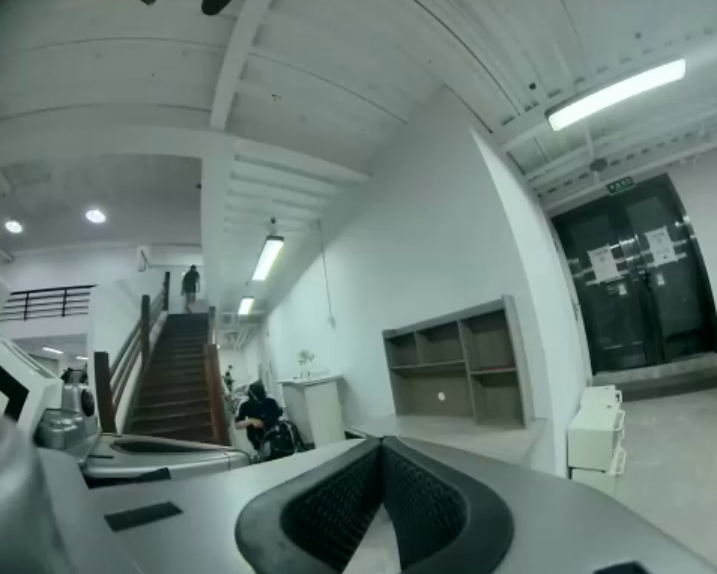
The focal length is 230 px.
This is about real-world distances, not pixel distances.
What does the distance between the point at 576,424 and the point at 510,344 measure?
2.225 ft

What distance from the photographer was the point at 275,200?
233.2cm

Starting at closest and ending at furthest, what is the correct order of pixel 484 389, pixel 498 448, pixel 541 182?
pixel 498 448, pixel 484 389, pixel 541 182

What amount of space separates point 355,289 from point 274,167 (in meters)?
1.308

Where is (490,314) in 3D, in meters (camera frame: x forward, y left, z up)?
(1.010, -0.657, -0.125)

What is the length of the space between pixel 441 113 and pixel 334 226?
1.442 meters

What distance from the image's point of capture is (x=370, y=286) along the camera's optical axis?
1842mm

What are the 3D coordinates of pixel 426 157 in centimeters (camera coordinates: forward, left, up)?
(143.2, -43.2, 89.8)

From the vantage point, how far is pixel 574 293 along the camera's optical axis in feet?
7.290

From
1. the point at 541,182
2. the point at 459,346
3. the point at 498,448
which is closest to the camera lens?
the point at 498,448

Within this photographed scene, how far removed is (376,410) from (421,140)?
83.00 inches

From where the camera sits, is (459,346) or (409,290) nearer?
(459,346)

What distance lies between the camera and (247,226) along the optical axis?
2619mm

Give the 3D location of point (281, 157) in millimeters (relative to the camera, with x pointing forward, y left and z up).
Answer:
(1665, 599, 1003)

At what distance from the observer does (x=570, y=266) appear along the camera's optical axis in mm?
2324

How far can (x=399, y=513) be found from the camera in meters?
0.069

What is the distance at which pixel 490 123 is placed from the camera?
5.200 ft

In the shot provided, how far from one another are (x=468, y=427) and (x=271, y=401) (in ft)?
6.080

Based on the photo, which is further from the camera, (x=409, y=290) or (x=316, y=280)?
(x=316, y=280)

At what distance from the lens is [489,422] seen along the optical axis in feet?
2.882

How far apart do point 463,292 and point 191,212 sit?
293.0 centimetres

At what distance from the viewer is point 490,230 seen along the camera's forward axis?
3.423ft

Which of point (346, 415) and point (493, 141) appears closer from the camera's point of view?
point (493, 141)
